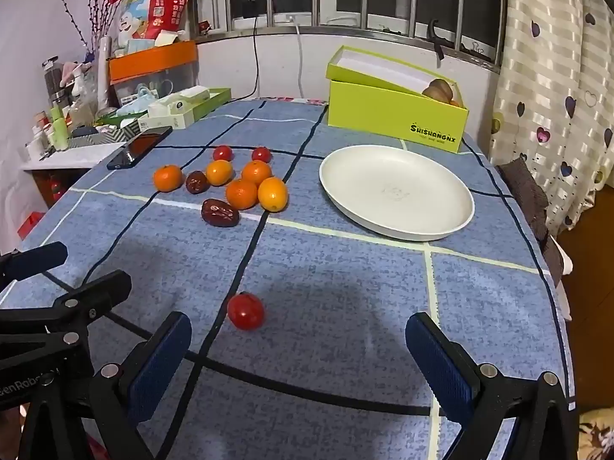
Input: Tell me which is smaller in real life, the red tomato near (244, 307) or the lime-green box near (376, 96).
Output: red tomato
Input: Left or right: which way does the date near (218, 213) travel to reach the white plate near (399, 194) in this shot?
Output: right
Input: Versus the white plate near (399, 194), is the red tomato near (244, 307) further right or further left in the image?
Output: left
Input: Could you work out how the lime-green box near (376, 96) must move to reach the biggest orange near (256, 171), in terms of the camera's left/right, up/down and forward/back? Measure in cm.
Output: left: 19.4 / down: 18.0 / back: 10.9
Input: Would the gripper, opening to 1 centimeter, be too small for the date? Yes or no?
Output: yes
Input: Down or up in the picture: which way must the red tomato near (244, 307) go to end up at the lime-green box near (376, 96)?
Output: up
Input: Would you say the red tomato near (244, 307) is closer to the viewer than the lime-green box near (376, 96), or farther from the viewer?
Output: closer
